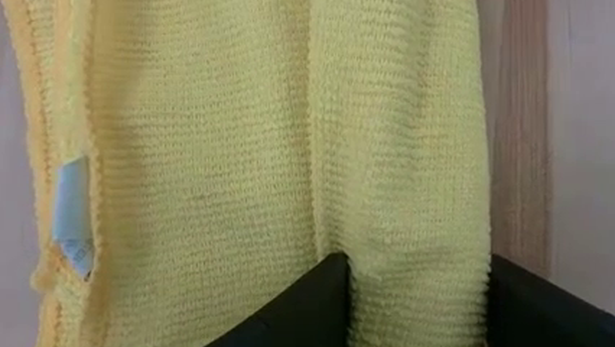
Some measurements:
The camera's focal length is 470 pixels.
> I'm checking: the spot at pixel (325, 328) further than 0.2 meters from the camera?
no
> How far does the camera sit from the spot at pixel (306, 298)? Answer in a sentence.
From where the picture was taken, the spot at pixel (306, 298) is about 0.080 meters away.
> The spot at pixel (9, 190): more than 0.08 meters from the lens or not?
yes
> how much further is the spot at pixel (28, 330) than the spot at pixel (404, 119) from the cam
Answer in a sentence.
The front-to-back separation from the spot at pixel (404, 119) back to the spot at pixel (28, 330) is 0.031 meters.
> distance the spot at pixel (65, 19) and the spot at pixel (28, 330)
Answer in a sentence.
The straight-line distance between the spot at pixel (65, 19) and the spot at pixel (28, 330) is 0.078 meters.
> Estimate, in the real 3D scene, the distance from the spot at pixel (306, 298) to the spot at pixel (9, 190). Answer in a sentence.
The spot at pixel (9, 190) lies at a distance from the spot at pixel (306, 298) of about 0.094 meters.
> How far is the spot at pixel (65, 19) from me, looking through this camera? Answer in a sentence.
Looking through the camera, the spot at pixel (65, 19) is about 0.122 meters away.
